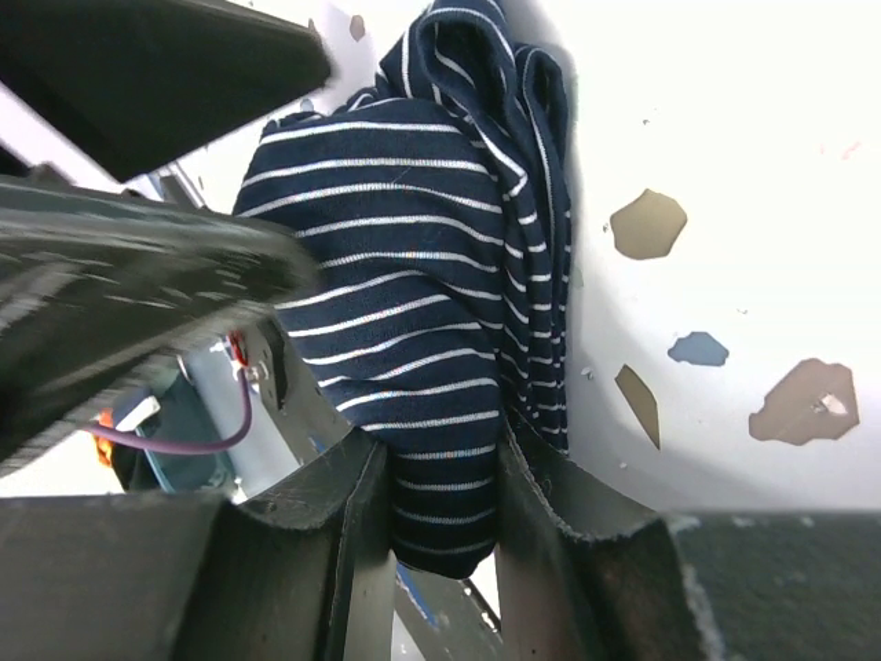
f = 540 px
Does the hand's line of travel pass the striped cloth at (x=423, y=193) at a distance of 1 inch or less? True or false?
false
